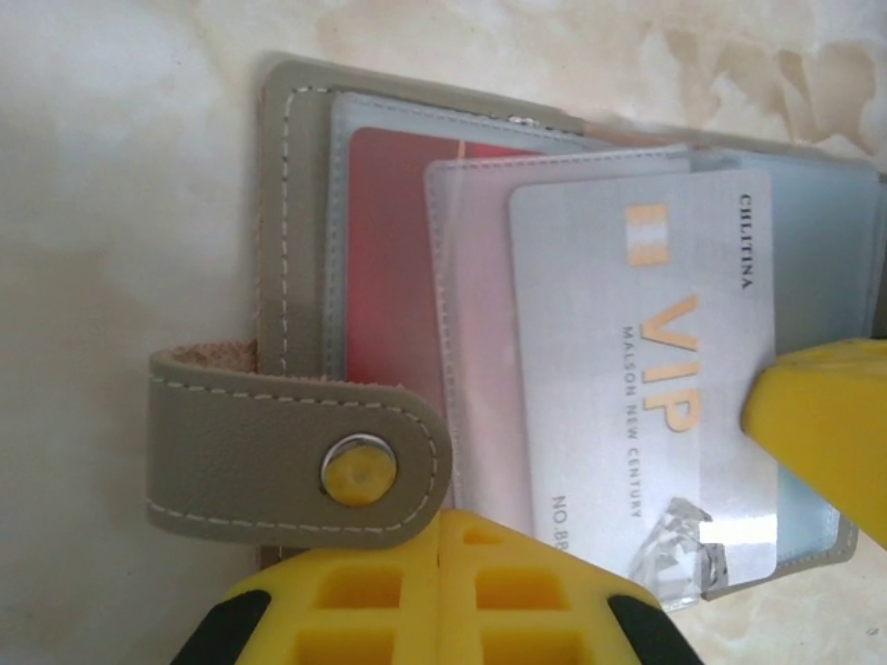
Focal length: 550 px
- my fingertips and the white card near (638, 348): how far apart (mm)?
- My estimate: 50 mm.
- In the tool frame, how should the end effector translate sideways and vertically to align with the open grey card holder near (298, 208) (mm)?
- You'd move 22 mm to the left and 53 mm up.
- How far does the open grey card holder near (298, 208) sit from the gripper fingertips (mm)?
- I'd put it at 59 mm.
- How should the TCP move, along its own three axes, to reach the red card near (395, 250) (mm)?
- The TCP reaches the red card near (395, 250) after a tool-frame translation of 7 mm to the left, 46 mm up and 16 mm forward.
